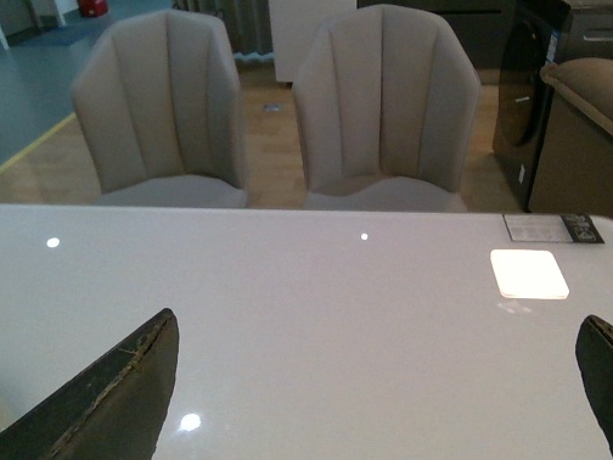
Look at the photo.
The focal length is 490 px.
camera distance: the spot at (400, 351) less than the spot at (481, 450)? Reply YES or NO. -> NO
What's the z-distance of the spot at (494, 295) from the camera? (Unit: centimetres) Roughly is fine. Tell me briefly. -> Roughly 62 cm.
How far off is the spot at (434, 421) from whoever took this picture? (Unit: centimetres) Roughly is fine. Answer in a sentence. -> The camera is 46 cm from the spot at (434, 421).
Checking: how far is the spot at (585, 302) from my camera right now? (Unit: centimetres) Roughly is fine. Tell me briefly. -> 60 cm, roughly.
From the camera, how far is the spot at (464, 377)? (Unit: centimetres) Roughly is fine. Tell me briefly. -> Maybe 51 cm.
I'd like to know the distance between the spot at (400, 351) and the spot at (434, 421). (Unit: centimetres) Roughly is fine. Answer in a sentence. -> That's roughly 10 cm.
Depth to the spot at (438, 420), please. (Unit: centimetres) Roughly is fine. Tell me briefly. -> Close to 46 cm.
